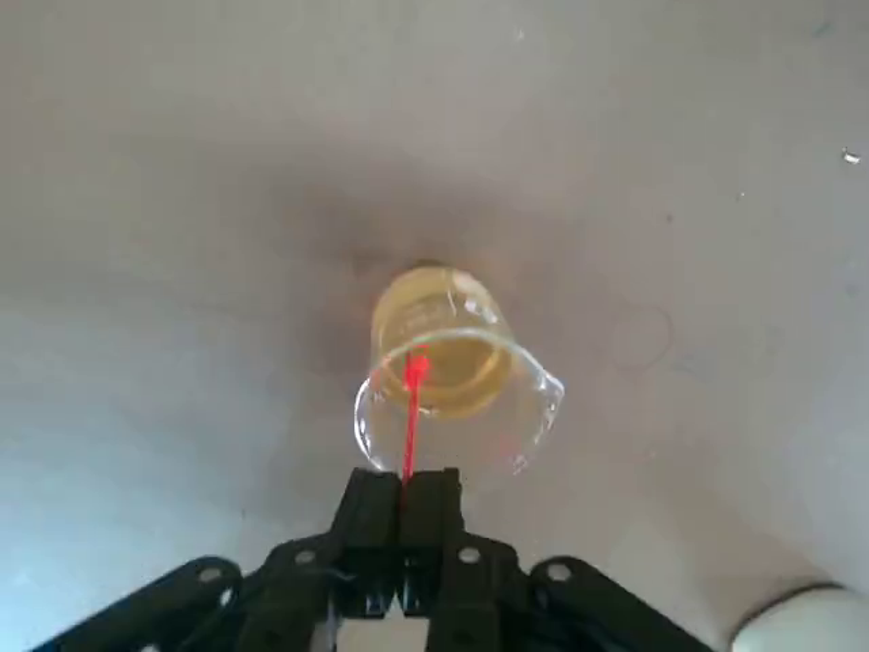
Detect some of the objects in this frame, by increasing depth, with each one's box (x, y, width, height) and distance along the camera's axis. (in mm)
1. clear glass beaker: [354, 266, 209, 224], 265 mm
2. yellow liquid: [372, 268, 140, 149], 281 mm

